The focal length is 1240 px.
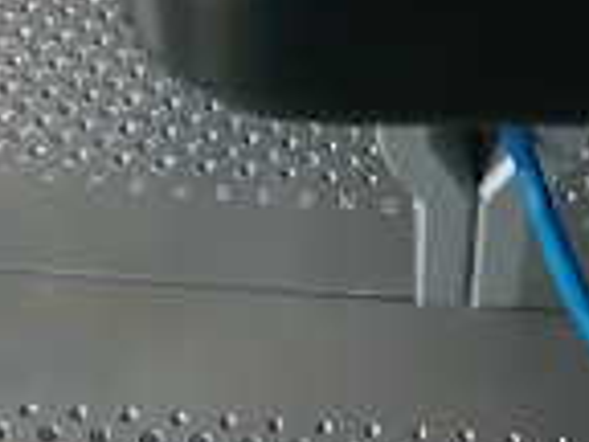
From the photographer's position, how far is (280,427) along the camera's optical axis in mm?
516

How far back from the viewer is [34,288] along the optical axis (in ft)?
1.80

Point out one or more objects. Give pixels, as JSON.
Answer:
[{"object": "blue cable", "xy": [582, 300]}]

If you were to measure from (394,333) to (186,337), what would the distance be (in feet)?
0.30

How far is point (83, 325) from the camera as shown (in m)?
0.54

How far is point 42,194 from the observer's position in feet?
1.91

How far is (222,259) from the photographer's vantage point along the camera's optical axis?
22.26 inches

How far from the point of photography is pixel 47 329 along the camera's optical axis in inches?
21.05

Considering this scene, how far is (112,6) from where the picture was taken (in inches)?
26.31

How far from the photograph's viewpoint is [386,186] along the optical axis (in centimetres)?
60.4

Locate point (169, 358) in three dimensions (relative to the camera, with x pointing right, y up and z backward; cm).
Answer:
(-5.2, -5.8, -53.0)

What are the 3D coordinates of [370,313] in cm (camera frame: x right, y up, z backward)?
(3.4, -4.1, -55.3)
